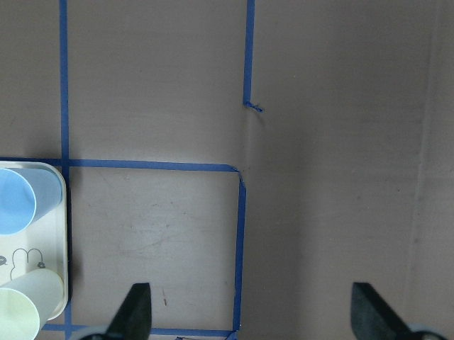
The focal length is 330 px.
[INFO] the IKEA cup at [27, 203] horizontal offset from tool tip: Left by 28.5 cm
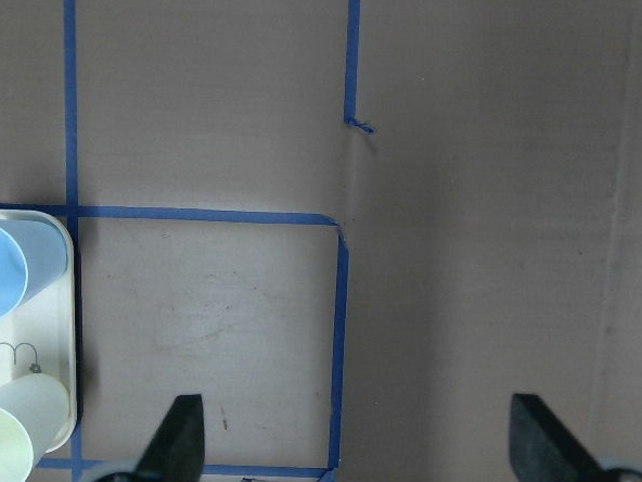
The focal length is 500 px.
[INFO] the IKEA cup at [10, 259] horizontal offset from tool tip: Left by 29.0 cm
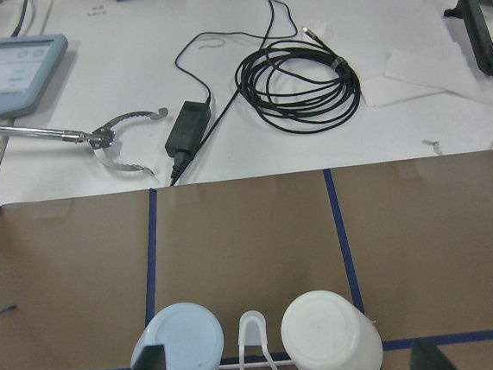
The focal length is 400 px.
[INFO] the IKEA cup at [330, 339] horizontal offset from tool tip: Right by 4.0 cm
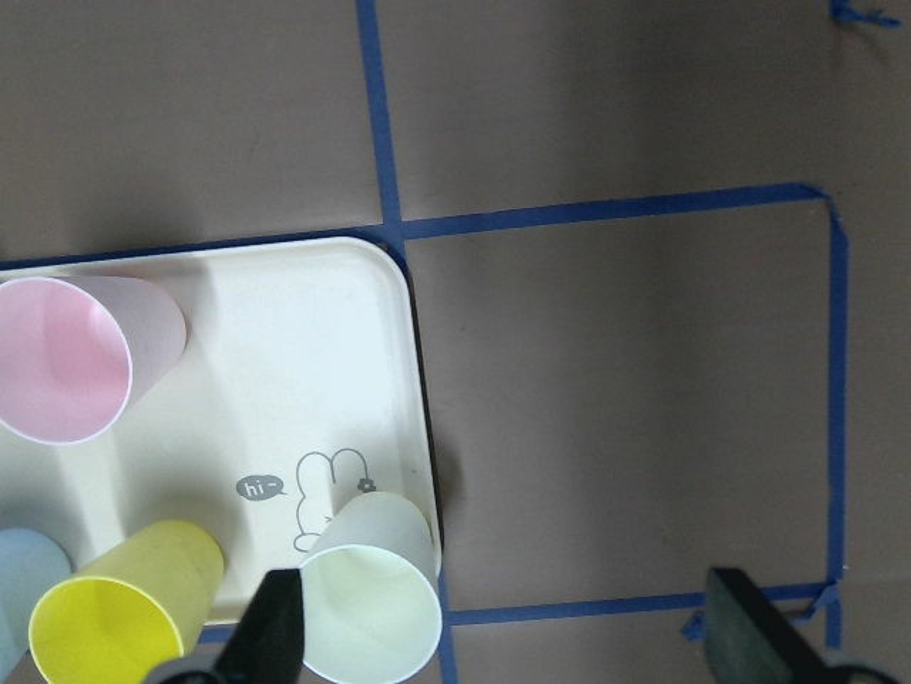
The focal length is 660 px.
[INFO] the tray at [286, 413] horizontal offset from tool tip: Left by 11.4 cm
